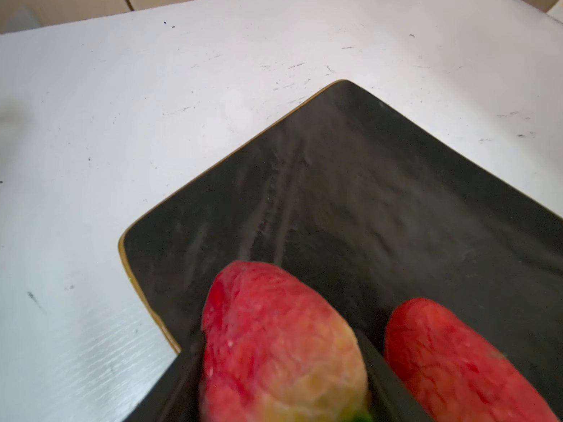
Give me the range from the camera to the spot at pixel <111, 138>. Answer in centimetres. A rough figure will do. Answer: 18 centimetres or so.
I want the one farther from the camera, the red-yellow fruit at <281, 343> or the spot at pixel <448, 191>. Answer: Probably the spot at pixel <448, 191>.
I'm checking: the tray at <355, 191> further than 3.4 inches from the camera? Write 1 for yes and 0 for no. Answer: 1
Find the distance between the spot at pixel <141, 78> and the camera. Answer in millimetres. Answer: Roughly 208 millimetres from the viewpoint.
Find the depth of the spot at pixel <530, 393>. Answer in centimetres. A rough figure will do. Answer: Roughly 8 centimetres from the viewpoint.
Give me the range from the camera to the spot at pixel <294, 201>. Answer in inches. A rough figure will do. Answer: 6 inches from the camera.
